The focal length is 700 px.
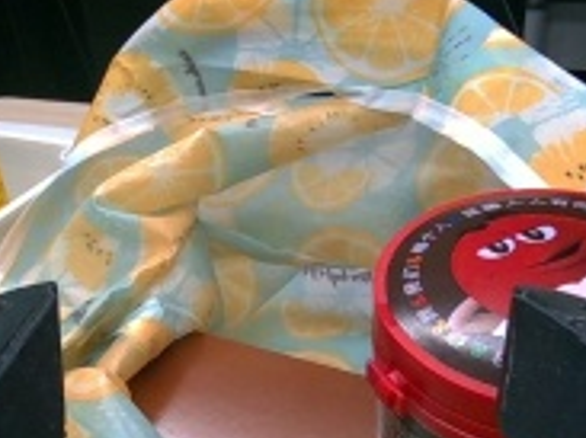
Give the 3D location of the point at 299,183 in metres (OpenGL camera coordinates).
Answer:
(0.002, 0.013, -0.261)

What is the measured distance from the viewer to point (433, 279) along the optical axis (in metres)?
0.137

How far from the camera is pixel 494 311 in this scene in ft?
0.421

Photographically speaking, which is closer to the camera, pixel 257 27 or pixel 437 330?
pixel 437 330

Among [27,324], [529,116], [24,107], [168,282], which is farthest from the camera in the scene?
[24,107]

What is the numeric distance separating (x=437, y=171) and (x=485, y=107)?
4.5 centimetres

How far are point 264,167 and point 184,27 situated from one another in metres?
0.058

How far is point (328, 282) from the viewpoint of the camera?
318 millimetres

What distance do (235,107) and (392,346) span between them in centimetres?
14.5

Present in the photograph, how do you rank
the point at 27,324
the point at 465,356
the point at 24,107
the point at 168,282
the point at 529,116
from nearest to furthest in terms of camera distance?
1. the point at 27,324
2. the point at 465,356
3. the point at 529,116
4. the point at 168,282
5. the point at 24,107

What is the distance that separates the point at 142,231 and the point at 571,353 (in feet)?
0.576

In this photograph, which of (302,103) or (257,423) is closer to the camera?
(257,423)

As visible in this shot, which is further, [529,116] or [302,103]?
[302,103]

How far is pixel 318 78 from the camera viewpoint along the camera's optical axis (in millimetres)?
245

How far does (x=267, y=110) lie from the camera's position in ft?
0.816

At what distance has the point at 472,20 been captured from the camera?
0.720 feet

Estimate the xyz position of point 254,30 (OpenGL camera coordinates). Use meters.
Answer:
(-0.014, 0.065, -0.250)

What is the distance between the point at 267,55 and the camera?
0.252m

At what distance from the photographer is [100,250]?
0.239m

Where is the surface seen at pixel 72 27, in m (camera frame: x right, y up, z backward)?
(-0.505, 0.436, -1.582)

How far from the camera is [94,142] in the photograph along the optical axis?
25.2 centimetres

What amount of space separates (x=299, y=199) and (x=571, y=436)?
0.188m

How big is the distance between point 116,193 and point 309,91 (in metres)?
0.075
